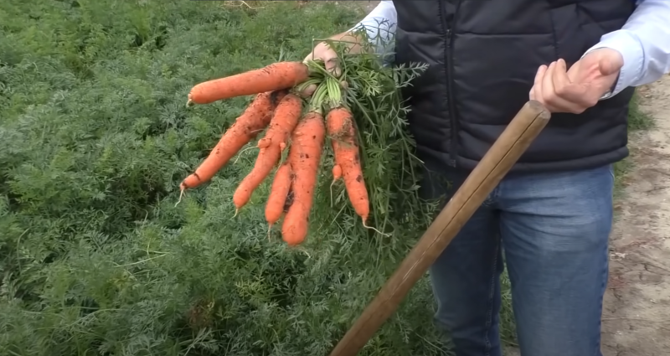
Compute the depth of the orange carrot seen at column 303, row 175 in camera coordinates. In millimetres, please. Reply in plain English.
Answer:
Approximately 1178 millimeters.
Quick one: depth of the spot at column 597, row 81? In millimetres, please. Reply in plain English.
Answer:
Maybe 1002 millimeters.
The orange carrot seen at column 303, row 175 from the bunch of carrots seen at column 280, row 136, distance? In millimetres, please. Reply in plain English.
Answer:
My estimate is 61 millimeters.
